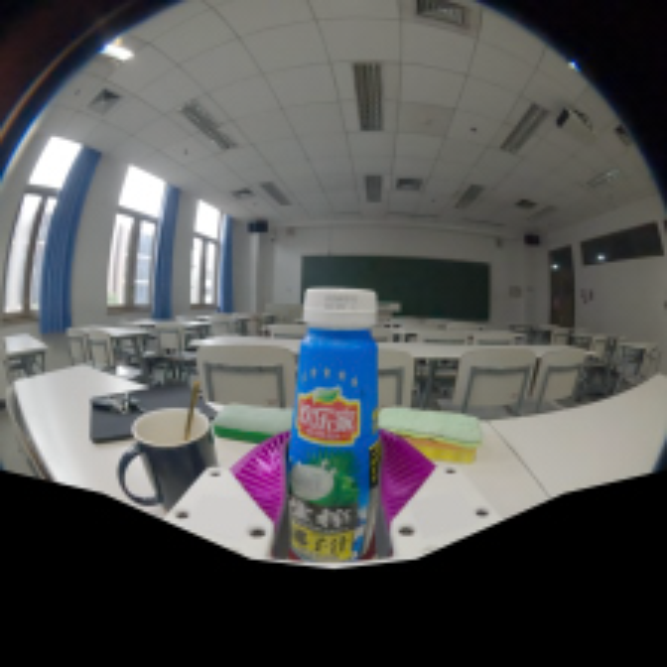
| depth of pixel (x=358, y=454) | 4.2in |
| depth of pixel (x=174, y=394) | 19.0in |
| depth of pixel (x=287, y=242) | 234.3in |
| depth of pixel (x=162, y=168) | 95.9in |
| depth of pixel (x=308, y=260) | 230.0in |
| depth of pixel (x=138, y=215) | 110.7in |
